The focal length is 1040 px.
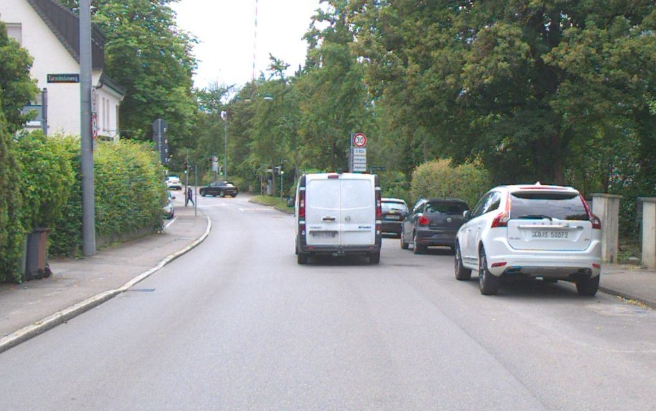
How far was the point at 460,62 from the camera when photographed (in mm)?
27071

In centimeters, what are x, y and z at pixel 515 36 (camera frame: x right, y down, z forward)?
(461, -396, 2522)

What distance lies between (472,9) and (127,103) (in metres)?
37.8

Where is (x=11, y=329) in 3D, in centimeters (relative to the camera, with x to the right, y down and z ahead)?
(-368, 138, 1225)

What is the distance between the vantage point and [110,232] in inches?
1105

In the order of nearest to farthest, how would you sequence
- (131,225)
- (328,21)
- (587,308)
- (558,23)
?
(587,308) → (558,23) → (131,225) → (328,21)

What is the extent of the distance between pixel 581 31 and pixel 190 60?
129 feet

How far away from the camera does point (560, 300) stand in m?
15.0

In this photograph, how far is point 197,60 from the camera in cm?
6479

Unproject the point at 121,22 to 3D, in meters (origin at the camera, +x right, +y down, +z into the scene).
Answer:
(-11.67, -9.90, 59.15)

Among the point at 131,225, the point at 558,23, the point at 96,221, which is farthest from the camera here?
the point at 131,225

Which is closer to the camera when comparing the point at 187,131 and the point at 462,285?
the point at 462,285

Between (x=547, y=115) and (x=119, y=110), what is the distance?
38938 mm

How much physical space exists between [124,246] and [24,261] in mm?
10448

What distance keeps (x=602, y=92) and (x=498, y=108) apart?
398cm

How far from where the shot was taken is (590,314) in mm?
13181

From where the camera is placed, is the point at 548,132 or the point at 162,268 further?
the point at 548,132

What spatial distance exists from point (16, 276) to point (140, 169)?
48.8 ft

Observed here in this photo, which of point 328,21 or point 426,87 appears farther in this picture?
point 328,21

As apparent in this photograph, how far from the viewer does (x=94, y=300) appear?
1546 cm

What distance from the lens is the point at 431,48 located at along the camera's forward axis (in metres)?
28.3

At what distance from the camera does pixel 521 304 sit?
48.2 ft

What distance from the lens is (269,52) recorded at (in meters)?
72.2
